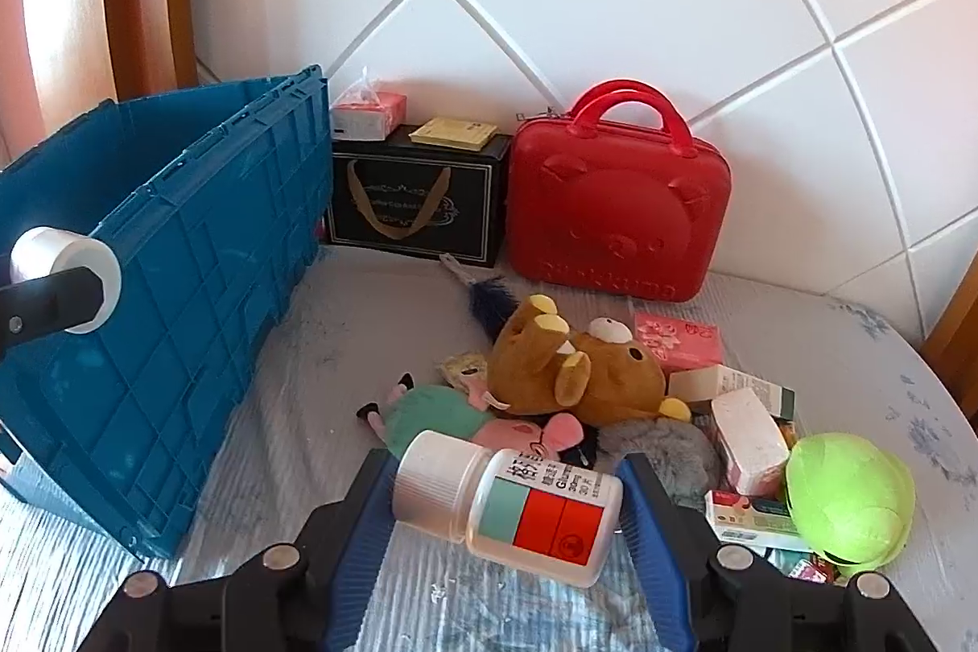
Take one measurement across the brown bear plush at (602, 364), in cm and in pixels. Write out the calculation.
Real size: about 16.0 cm
Edges: (493, 350), (662, 373)
Apparent size = sqrt((662 - 493)^2 + (373 - 350)^2) = 171 px
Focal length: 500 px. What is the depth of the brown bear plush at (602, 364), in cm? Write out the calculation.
Distance from the camera = focal length * real size / apparent size = 500 * 16.0 / 171 = 46.8 cm
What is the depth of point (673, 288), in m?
0.671
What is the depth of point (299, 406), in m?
0.528
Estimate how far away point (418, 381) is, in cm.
57.1
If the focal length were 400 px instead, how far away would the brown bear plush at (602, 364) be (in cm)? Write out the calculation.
Distance from the camera = focal length * real size / apparent size = 400 * 16.0 / 171 = 37.4 cm
